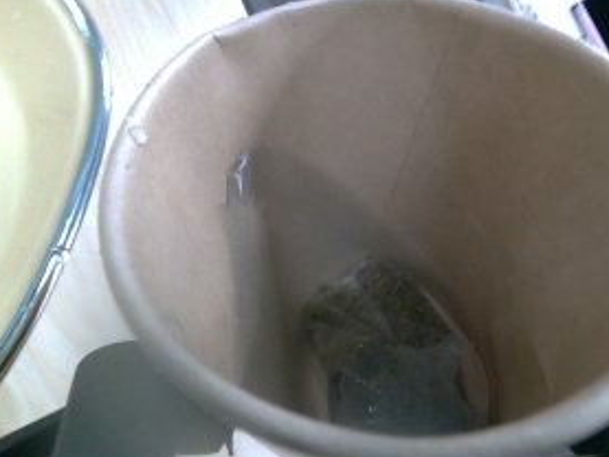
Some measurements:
(1) How far is the spot at [14, 335] from me, looking through this camera?
Solution: 92mm
(2) What's the as-the-crow-flies distance from the spot at [58, 368] to the spot at [84, 124]?
Solution: 134mm
(3) Tell me which of the spot at [58, 368] and the spot at [12, 168] is more distant from the lens.
Solution: the spot at [58, 368]
(4) depth of the spot at [144, 7]
Solution: 350mm
(5) i need the depth for the spot at [34, 69]
Solution: 133mm
(6) Quick one: depth of the spot at [84, 124]?
Solution: 123mm
